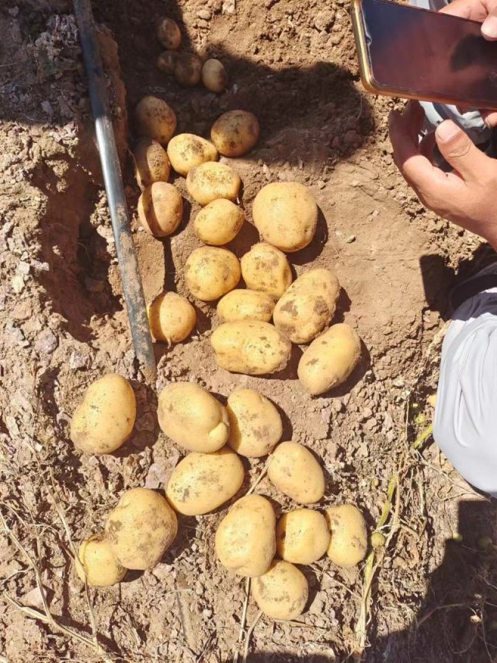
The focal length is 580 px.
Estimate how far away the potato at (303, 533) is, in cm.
73.0
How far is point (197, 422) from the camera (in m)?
0.701
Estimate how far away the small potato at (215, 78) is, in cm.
89.7
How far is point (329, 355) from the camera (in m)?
0.754
